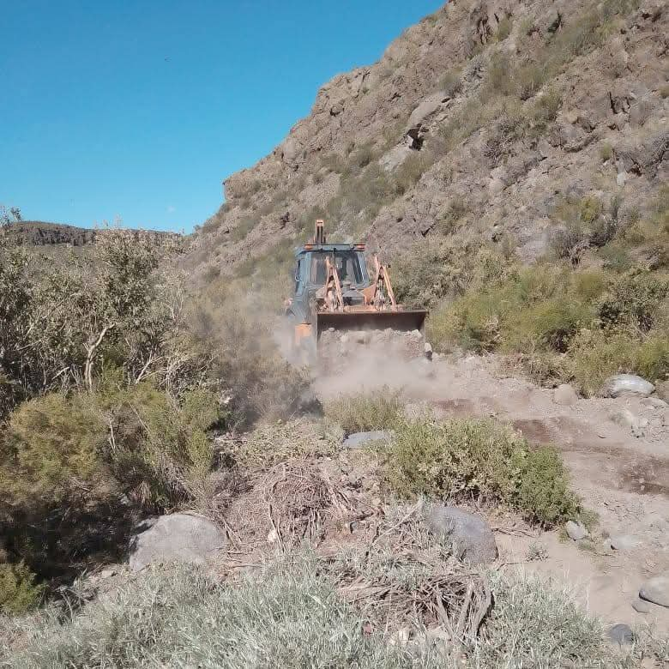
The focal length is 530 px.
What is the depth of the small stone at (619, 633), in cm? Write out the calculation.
Edges: (606, 634), (635, 634)
Actual span: about 16.4 cm
Apparent span = 635 - 606 = 29 px
Depth = focal length * actual span / apparent span = 530 * 16.4 / 29 = 299.7 cm
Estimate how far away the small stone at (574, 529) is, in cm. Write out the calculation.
Edges: (565, 530), (587, 531)
Actual span: about 18.1 cm
Apparent span = sqrt((587 - 565)^2 + (531 - 530)^2) = 22 px
Depth = focal length * actual span / apparent span = 530 * 18.1 / 22 = 436.0 cm
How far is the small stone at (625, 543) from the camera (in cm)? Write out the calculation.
Edges: (610, 544), (639, 542)
Actual span: about 22.8 cm
Apparent span = sqrt((639 - 610)^2 + (544 - 542)^2) = 29 px
Depth = focal length * actual span / apparent span = 530 * 22.8 / 29 = 416.7 cm
